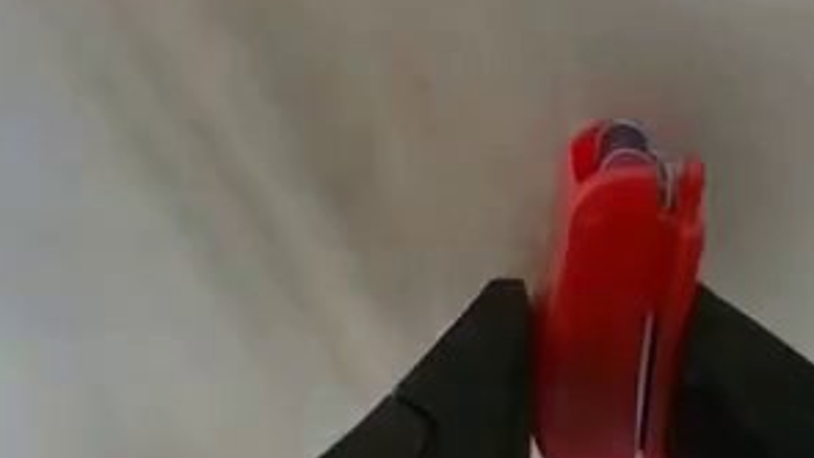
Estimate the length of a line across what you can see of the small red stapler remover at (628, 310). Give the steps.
Physical size ≈ 1.7 cm
Endpoints: (538, 296), (685, 320)
Size in the image = √((685 − 538)² + (320 − 296)²) = 149 px
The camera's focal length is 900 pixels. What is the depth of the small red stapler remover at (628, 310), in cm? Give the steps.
Distance from the camera = focal length × physical size ÷ size in the image = 900 × 1.7 ÷ 149 = 10.3 cm
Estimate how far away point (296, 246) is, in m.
0.112
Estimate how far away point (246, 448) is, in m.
0.124
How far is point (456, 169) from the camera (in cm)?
11.0
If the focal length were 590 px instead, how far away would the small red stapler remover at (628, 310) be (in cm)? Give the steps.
Distance from the camera = focal length × physical size ÷ size in the image = 590 × 1.7 ÷ 149 = 6.7 cm
